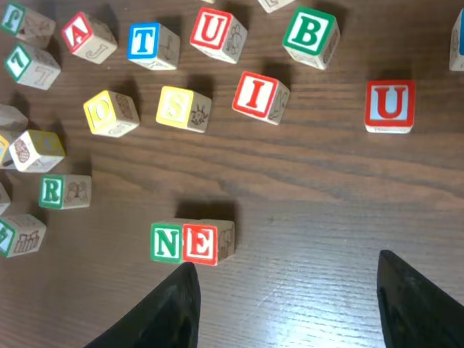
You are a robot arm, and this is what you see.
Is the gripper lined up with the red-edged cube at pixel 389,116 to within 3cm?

No

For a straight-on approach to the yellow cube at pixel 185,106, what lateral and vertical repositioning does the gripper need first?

7.4cm to the left; 0.8cm up

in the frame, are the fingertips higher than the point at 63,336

Yes

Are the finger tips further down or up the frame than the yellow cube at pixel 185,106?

Down

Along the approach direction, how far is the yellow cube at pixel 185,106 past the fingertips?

About 17.8cm

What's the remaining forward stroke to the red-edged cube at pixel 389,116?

About 13.0cm

